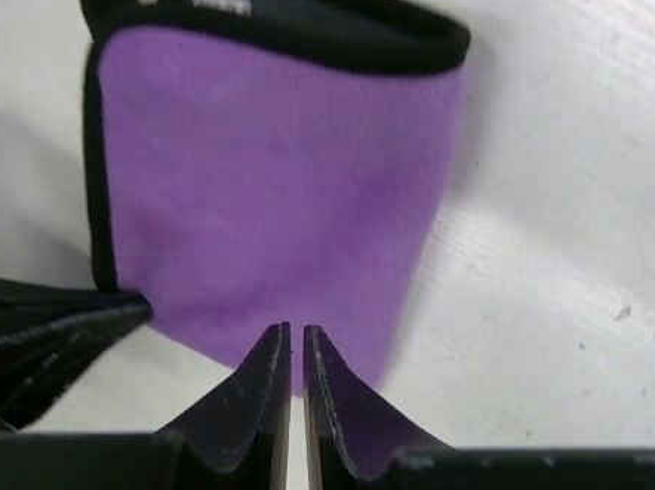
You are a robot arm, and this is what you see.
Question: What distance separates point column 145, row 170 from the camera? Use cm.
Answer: 23.9 cm.

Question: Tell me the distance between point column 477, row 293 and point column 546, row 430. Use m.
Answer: 0.069 m.

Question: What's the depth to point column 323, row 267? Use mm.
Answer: 236 mm.

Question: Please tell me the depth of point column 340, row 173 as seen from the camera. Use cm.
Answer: 21.6 cm.

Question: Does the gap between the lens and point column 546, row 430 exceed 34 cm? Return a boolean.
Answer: False

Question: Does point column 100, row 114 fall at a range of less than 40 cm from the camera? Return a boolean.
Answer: True

